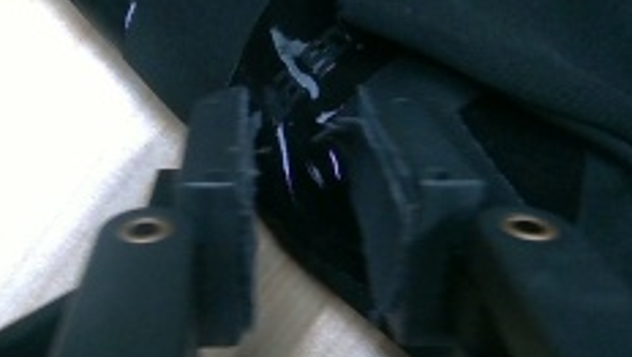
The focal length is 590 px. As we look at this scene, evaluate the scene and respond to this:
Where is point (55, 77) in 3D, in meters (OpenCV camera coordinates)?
(-0.050, -0.019, 0.109)

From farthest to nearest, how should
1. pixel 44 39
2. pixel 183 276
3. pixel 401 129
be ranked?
pixel 44 39
pixel 401 129
pixel 183 276

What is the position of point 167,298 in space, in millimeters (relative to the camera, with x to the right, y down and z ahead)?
(-15, 12, 61)

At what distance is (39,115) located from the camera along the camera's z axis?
10.6 centimetres

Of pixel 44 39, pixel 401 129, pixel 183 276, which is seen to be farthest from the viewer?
pixel 44 39

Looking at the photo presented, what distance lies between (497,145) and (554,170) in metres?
0.01

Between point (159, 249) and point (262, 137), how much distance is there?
1.48 inches

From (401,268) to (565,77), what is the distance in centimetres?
5.8

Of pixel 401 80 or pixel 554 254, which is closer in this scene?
pixel 554 254

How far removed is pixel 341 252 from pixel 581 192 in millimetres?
47

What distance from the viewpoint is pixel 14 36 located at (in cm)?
11.0

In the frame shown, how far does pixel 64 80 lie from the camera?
11.0cm

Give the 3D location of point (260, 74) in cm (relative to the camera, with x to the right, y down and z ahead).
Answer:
(-1.0, -1.9, 10.5)

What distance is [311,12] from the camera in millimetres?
111

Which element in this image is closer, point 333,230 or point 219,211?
point 219,211

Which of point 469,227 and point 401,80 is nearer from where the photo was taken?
point 469,227

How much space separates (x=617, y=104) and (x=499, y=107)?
0.02 meters

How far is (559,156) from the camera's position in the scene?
0.11 metres

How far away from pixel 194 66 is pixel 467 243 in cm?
5.5

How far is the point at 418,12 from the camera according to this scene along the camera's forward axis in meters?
0.11

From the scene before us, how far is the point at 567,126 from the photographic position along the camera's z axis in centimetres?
11.1

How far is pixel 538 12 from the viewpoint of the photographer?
126 mm

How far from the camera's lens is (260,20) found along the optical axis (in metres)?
0.11
